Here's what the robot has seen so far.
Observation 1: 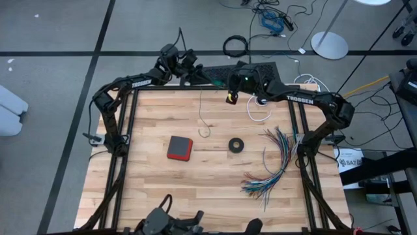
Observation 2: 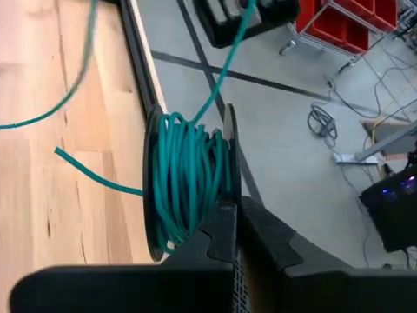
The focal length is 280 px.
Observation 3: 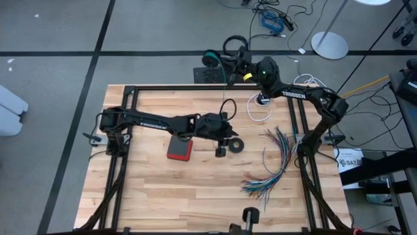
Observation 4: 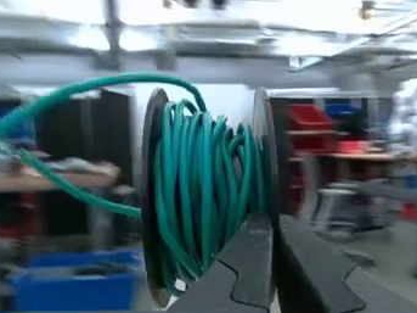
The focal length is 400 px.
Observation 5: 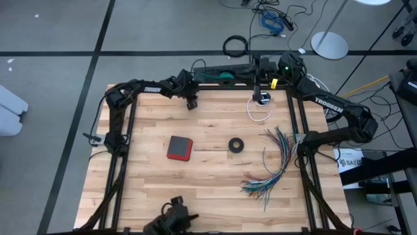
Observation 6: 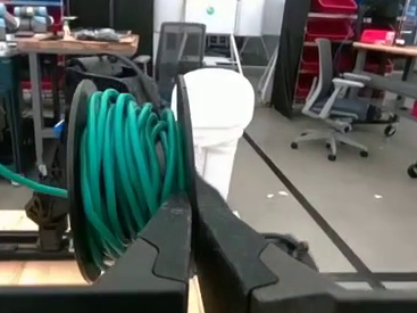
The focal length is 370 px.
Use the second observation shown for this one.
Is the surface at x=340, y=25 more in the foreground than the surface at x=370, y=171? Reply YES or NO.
NO.
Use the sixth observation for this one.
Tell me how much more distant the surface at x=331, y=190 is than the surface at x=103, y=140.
2.76 metres.
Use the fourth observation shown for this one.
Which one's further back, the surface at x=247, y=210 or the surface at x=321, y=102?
The surface at x=321, y=102.
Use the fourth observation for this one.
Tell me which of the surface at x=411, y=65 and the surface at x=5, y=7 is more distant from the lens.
The surface at x=411, y=65.
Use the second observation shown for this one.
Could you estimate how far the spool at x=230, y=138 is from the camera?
0.12 metres.
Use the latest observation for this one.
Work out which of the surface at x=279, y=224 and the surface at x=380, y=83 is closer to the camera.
The surface at x=279, y=224.
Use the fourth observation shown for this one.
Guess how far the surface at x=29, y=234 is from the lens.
3.13 metres.
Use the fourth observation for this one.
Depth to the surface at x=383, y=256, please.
3.50 metres.
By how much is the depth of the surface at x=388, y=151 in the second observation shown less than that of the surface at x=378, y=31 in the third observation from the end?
2.20 metres.
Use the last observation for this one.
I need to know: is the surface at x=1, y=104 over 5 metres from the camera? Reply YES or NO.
NO.
